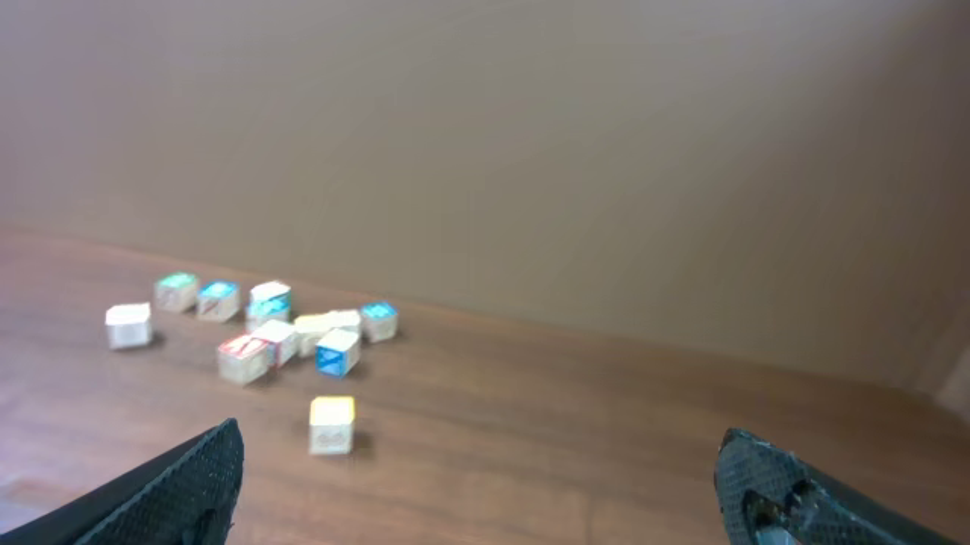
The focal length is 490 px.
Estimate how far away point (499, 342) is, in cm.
58.5
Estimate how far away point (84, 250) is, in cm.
64.3
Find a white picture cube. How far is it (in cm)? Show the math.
Location: (331, 407)
Endpoints: (331, 397), (331, 453)
Span in pixels = 453 - 397 = 56 px
Actual span ≈ 4.2 cm
Depth = focal length * actual span / span in pixels = 490 * 4.2 / 56 = 36.8 cm
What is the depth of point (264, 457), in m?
0.360
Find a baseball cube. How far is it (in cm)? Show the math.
Location: (176, 288)
Endpoints: (176, 273), (176, 311)
Span in pixels = 311 - 273 = 38 px
Actual span ≈ 4.3 cm
Depth = focal length * actual span / span in pixels = 490 * 4.3 / 38 = 55.4 cm
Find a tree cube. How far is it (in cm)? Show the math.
Location: (338, 347)
Endpoints: (337, 329), (337, 376)
Span in pixels = 376 - 329 = 47 px
Actual span ≈ 4.5 cm
Depth = focal length * actual span / span in pixels = 490 * 4.5 / 47 = 46.9 cm
